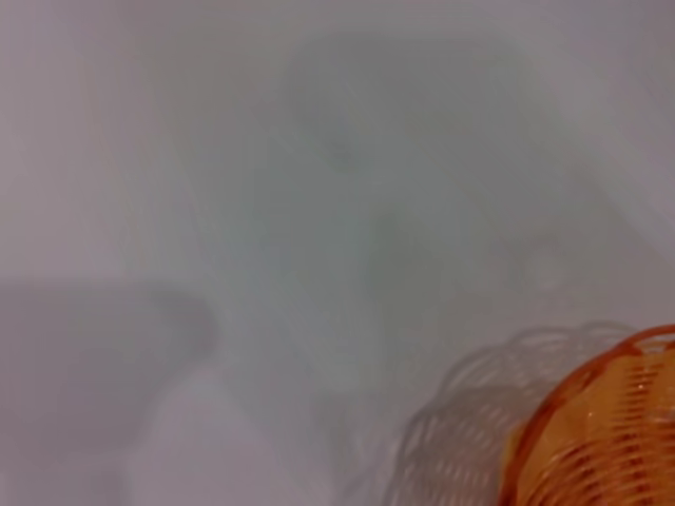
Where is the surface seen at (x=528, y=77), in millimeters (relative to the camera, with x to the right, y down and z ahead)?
(89, -80, 291)

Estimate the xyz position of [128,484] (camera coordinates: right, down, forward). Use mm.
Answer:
(-60, 68, 192)

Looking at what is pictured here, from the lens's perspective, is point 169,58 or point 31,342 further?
point 169,58

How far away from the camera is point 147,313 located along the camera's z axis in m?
0.21

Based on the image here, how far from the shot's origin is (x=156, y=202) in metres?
0.22

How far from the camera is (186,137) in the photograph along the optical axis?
0.760 feet

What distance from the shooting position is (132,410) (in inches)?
7.81

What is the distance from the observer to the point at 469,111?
275 millimetres

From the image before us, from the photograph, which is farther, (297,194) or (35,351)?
(297,194)

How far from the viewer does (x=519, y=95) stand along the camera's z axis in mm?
286

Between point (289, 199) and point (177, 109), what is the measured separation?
2.04 inches

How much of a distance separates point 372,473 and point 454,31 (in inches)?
7.49

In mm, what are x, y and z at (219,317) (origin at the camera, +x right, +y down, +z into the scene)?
(-37, 21, 215)

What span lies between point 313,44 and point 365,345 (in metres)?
0.12

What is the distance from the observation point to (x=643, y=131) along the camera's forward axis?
0.30m

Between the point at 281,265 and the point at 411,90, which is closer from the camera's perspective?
the point at 281,265

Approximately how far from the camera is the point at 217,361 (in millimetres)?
211

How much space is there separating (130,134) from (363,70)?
98 mm

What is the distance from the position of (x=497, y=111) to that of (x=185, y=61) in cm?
13.2

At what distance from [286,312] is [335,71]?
103 millimetres

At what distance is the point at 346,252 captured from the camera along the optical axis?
9.33 inches
